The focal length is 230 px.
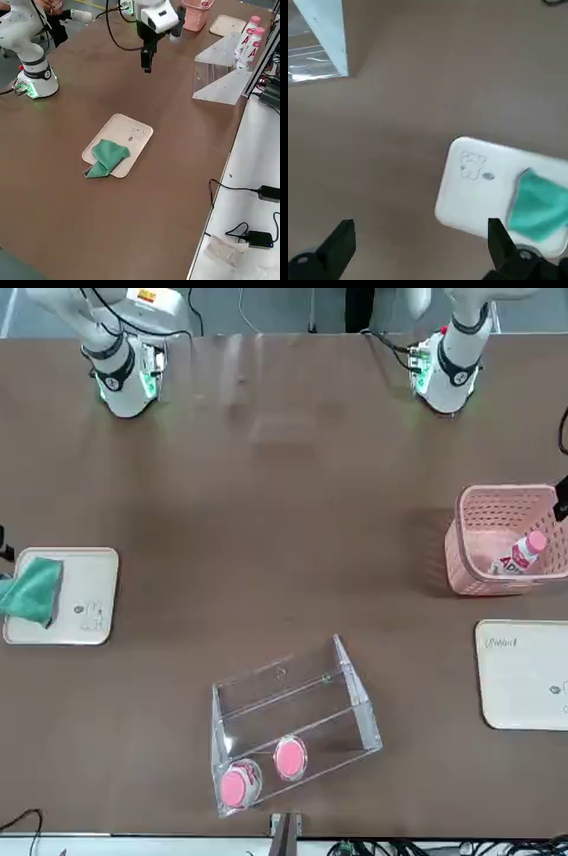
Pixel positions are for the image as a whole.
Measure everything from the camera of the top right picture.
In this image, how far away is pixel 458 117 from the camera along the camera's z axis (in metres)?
0.533

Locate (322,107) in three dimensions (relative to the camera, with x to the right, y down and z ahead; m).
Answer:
(-0.281, -0.088, 0.612)

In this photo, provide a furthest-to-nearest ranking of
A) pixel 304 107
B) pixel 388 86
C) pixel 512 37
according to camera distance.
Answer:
pixel 304 107 → pixel 388 86 → pixel 512 37

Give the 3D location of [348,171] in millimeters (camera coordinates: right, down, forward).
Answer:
(-210, 83, 608)

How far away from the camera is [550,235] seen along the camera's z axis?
1.566ft

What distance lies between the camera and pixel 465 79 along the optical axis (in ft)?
1.717

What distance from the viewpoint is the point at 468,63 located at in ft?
1.705

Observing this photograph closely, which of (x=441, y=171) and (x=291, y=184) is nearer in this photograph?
(x=441, y=171)

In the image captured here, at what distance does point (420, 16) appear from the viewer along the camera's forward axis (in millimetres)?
538

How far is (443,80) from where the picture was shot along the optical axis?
0.535 meters

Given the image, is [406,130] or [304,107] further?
[304,107]

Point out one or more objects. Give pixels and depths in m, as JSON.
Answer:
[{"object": "green cloth", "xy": [549, 208], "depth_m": 0.462}]

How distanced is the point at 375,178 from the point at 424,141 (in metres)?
0.166

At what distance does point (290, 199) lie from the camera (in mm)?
657

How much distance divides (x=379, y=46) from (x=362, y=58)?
5.4 centimetres

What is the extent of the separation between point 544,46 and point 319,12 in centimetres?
49.9

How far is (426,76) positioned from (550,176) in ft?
1.199

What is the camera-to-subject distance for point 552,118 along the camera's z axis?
0.486 meters
